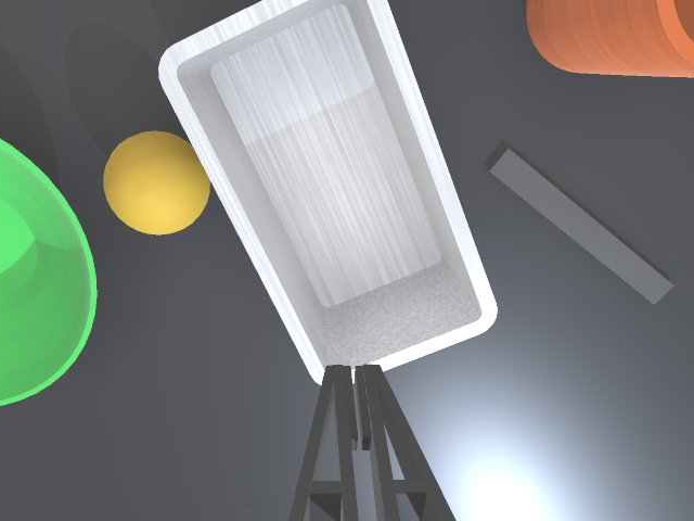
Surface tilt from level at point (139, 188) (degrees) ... 8
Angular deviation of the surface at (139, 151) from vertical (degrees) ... 42
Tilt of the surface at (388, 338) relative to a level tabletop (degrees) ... 90
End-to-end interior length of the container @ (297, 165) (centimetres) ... 11.4
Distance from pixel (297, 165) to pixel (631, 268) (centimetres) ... 15.7
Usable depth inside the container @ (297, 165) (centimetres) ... 5.8
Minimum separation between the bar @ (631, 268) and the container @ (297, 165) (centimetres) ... 2.6
